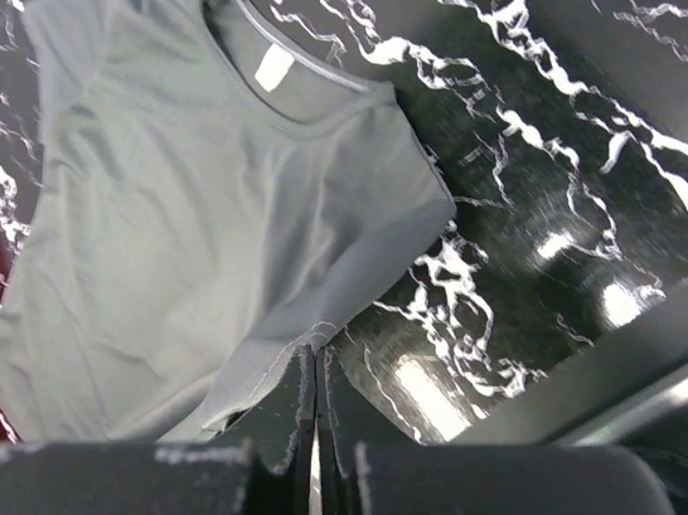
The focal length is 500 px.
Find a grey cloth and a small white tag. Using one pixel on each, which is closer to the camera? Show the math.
Grey cloth: pixel (222, 218), depth ~ 42.4 cm
Small white tag: pixel (275, 64), depth ~ 38.2 cm
Comparison: 38.2 < 42.4
Closer to the camera: small white tag
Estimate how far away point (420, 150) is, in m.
0.33
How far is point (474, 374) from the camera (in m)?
0.33
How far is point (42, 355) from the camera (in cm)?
57.4
